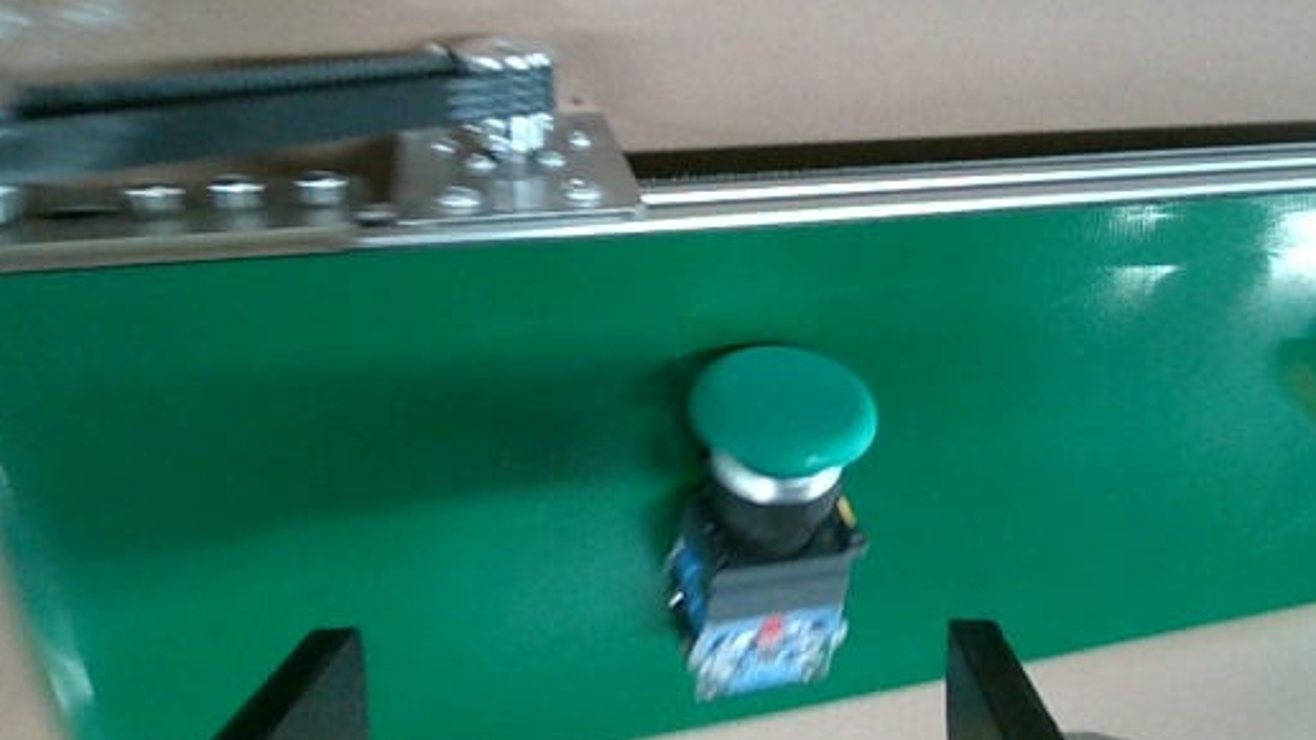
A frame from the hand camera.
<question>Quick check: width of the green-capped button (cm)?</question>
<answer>4.0 centimeters.</answer>
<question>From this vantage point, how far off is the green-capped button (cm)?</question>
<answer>21.1 centimeters.</answer>
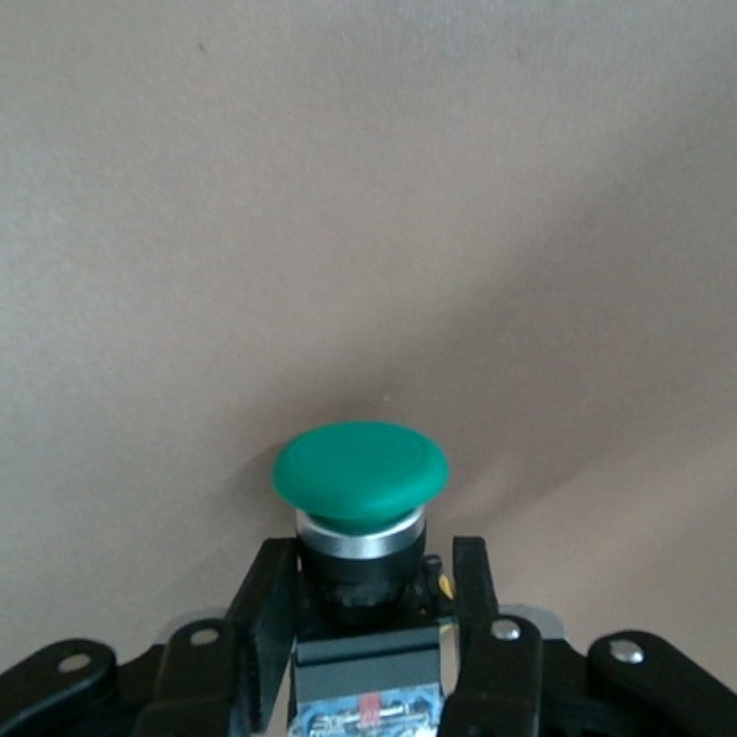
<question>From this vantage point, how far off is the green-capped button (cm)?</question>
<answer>14.5 centimeters.</answer>
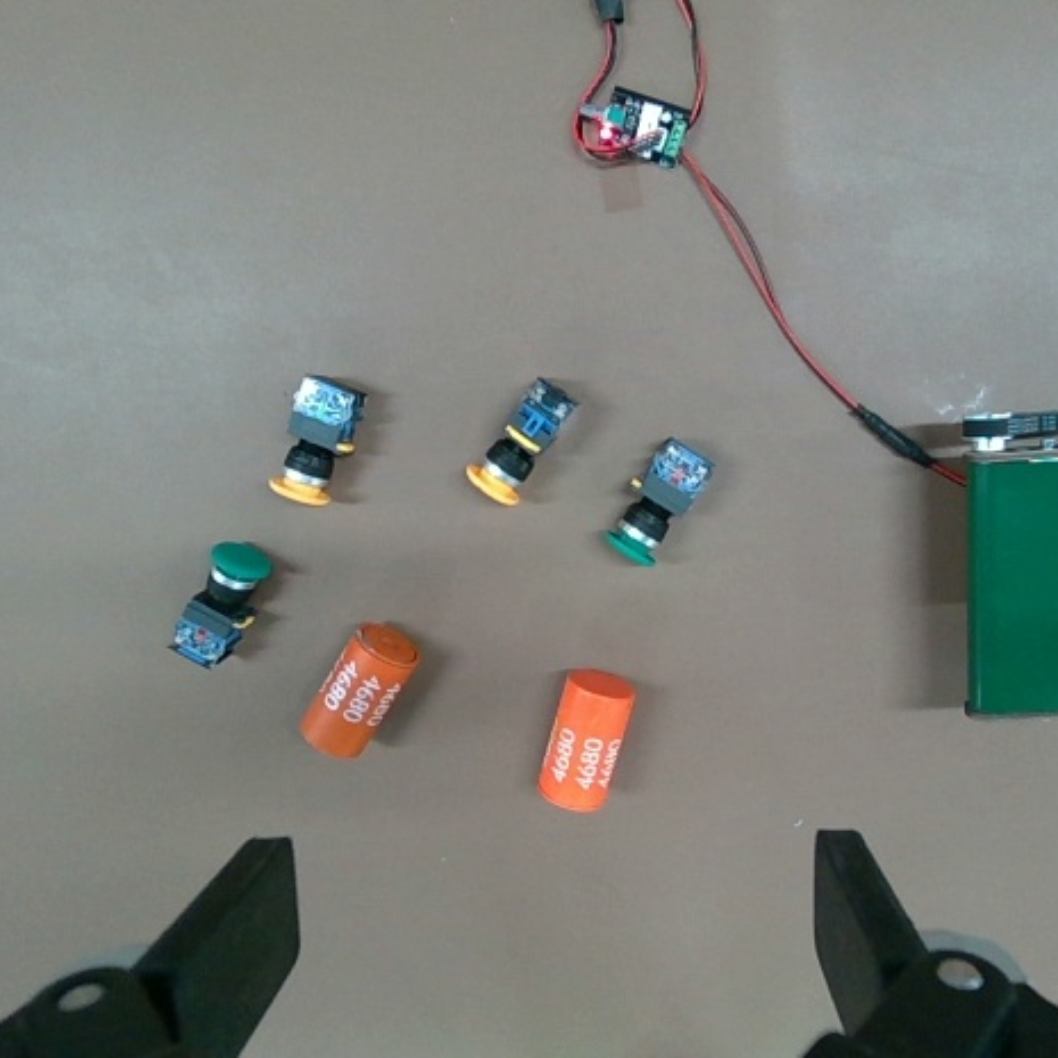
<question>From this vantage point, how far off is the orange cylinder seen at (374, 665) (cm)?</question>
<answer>55.9 centimeters.</answer>
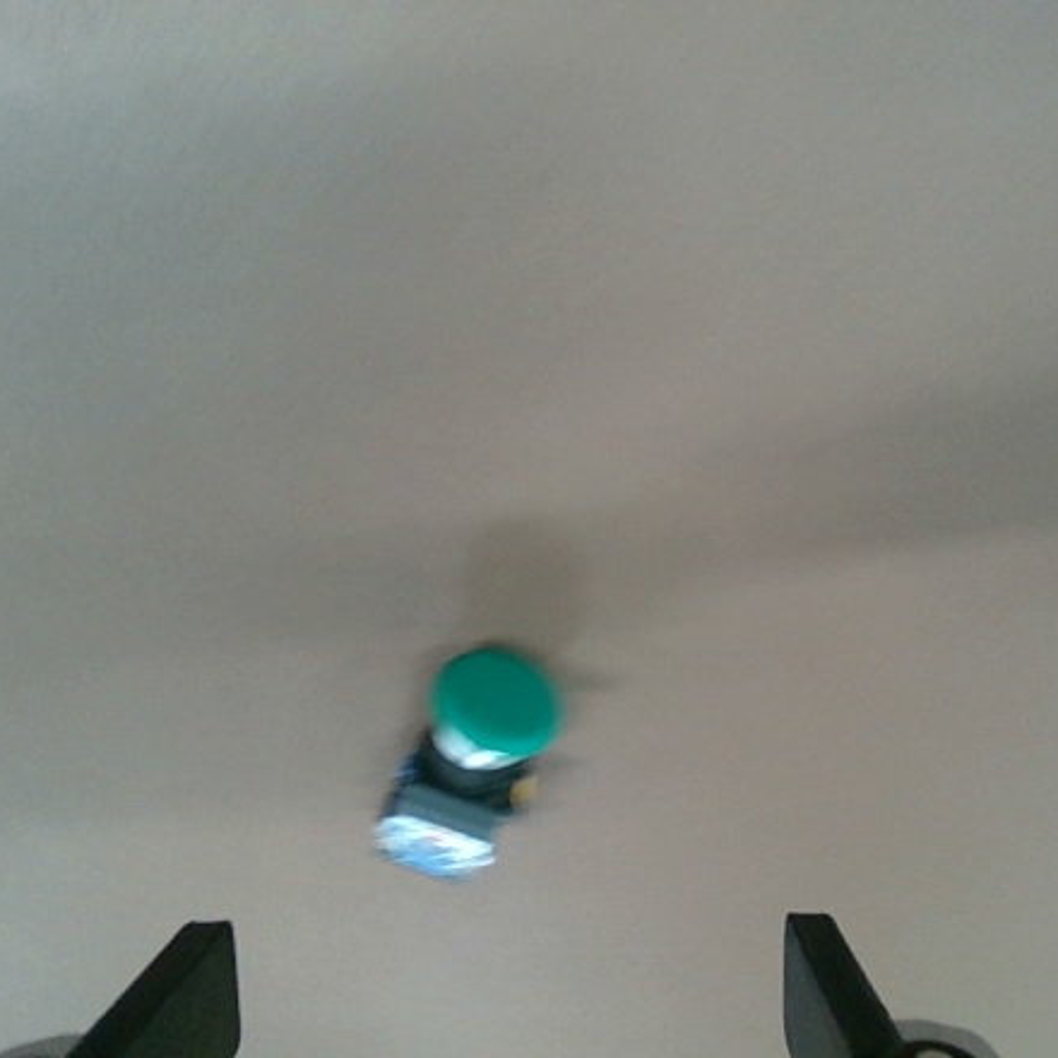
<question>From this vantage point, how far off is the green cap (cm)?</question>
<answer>27.3 centimeters.</answer>
